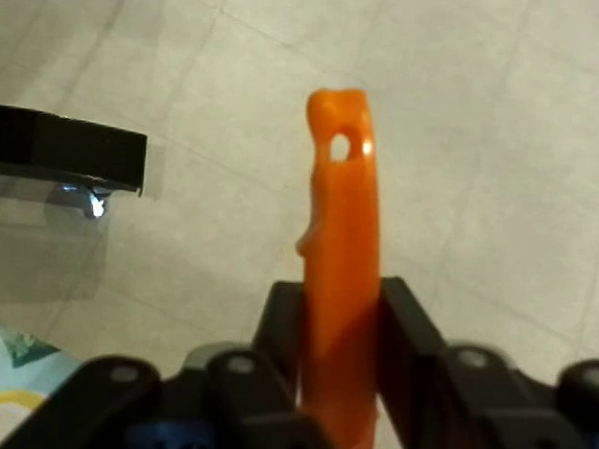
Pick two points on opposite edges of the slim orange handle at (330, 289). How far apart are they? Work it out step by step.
Actual size ≈ 1.6 cm
Edge pixels: (304, 289), (379, 289)
Size in pixels = 379 - 304 = 75 px
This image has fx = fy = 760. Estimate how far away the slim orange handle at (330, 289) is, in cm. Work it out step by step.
Depth = focal length · actual size / size in pixels = 760 · 1.6 / 75 = 16.2 cm
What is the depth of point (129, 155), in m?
0.93
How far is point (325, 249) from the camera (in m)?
0.16
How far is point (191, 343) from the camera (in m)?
1.01
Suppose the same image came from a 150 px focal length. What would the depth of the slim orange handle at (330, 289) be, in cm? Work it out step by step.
Depth = focal length · actual size / size in pixels = 150 · 1.6 / 75 = 3.2 cm
